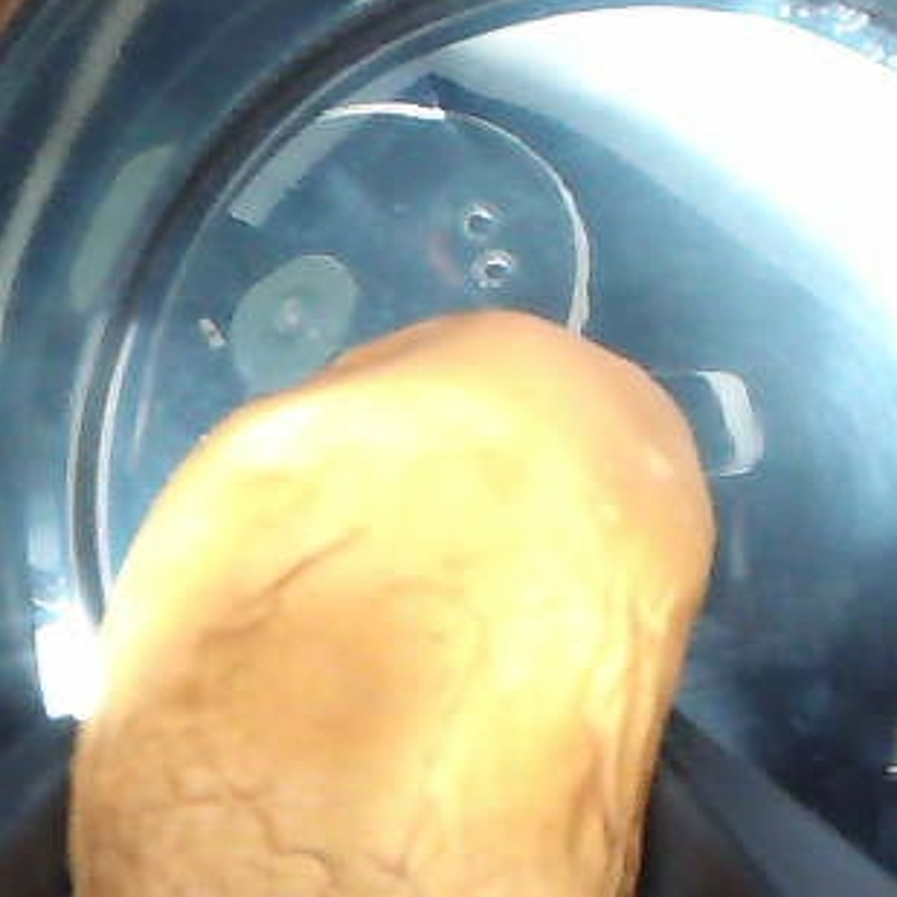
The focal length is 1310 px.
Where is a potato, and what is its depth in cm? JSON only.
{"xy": [404, 602], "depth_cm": 9.2}
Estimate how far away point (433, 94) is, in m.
0.168
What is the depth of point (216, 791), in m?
0.089
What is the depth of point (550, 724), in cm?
9.2
